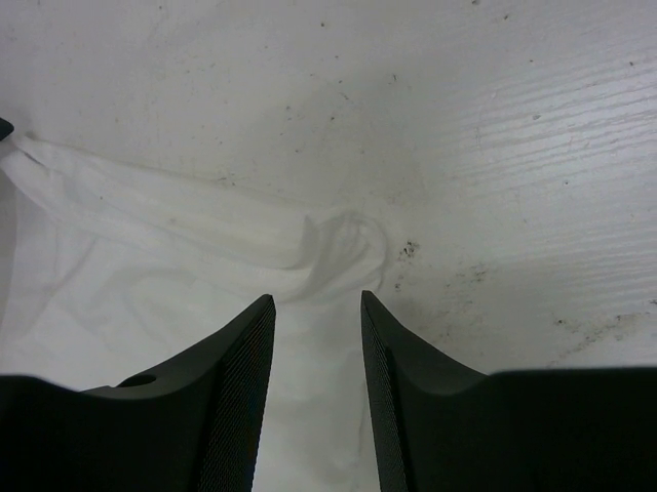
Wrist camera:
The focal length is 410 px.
Out of point x=219, y=274 and point x=590, y=365, the one further from the camera is point x=219, y=274.
The distance between the camera and point x=198, y=110 comes out to 23.9 cm.
The camera depth at point x=101, y=65 is 27.7 cm.
Of point x=150, y=181 and point x=472, y=284, the more remote from the camera is point x=150, y=181.
The distance between the lens and point x=134, y=54 is 26.1 cm.
Going straight from point x=134, y=54 to point x=198, y=110 covers 7.0 cm.
A straight line from point x=101, y=65 to point x=590, y=365 would be 33.6 cm long.
